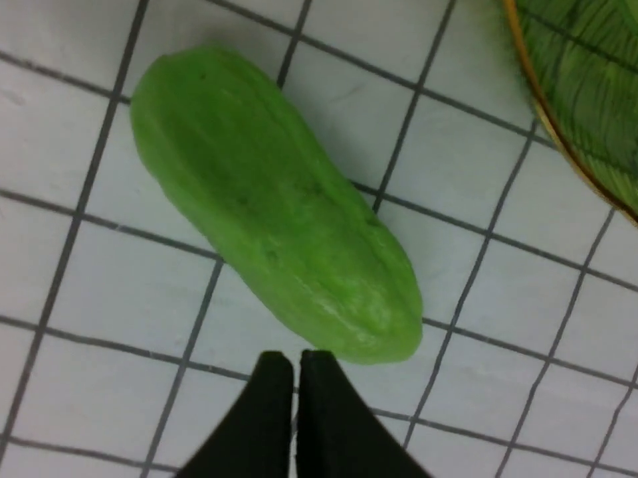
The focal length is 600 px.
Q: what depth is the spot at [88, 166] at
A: approx. 7.2 inches
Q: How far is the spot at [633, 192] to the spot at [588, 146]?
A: approx. 0.9 inches
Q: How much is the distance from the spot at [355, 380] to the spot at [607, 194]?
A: approx. 4.3 inches
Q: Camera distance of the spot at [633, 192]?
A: approx. 8.9 inches
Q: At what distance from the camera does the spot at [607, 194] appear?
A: approx. 8.4 inches
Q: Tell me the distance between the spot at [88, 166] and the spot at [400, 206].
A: approx. 4.2 inches
